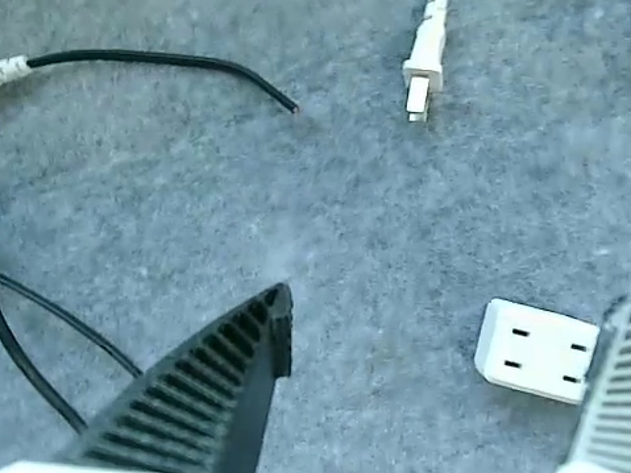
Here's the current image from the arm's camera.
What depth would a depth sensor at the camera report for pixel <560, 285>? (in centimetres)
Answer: 23.0 cm.
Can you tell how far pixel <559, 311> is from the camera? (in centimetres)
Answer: 23.0 cm.
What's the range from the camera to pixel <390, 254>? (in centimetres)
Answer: 24.0 cm.
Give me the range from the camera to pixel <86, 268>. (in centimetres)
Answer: 26.3 cm.
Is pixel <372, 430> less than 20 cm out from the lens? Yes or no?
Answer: No.
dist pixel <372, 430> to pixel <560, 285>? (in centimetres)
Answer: 9.4 cm.
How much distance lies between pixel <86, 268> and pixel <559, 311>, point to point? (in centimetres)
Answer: 19.8 cm.
